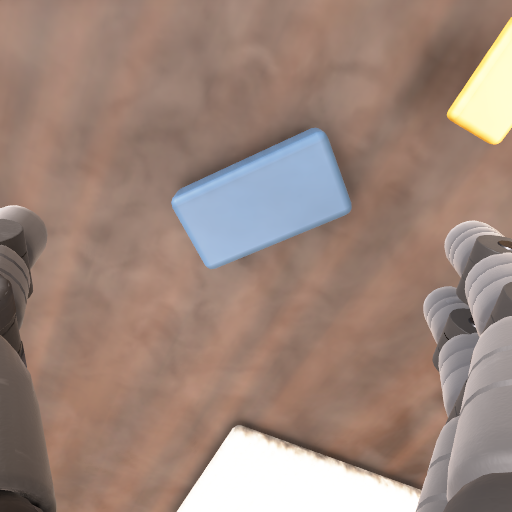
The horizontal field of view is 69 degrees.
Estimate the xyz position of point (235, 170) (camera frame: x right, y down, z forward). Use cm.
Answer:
(-1.1, -4.4, 19.2)

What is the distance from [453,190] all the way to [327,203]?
3.22 inches

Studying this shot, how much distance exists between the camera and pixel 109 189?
0.718 ft

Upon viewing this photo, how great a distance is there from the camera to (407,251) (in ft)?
0.772

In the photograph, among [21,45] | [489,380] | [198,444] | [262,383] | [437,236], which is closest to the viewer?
[489,380]

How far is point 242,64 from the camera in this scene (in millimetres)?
191

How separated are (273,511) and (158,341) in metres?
0.191

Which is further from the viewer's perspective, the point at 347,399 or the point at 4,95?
the point at 347,399

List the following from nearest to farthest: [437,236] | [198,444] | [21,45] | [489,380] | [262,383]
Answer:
[489,380], [21,45], [437,236], [262,383], [198,444]

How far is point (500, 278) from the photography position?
0.104m

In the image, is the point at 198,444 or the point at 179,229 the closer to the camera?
the point at 179,229

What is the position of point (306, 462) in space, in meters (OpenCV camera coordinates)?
(0.041, 0.166, 0.298)

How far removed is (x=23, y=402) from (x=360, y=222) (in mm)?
197

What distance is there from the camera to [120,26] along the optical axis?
0.184 metres

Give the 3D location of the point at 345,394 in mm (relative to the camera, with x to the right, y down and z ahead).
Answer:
(69, 107, 286)

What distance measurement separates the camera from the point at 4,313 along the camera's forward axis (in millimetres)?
87

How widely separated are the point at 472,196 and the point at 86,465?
364 mm

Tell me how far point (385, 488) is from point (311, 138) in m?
0.296

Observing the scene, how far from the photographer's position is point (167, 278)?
24.4cm

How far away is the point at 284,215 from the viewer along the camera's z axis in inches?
7.88

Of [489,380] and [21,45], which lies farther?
[21,45]

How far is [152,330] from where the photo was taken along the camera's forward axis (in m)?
0.261

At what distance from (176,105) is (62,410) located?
24.9 centimetres
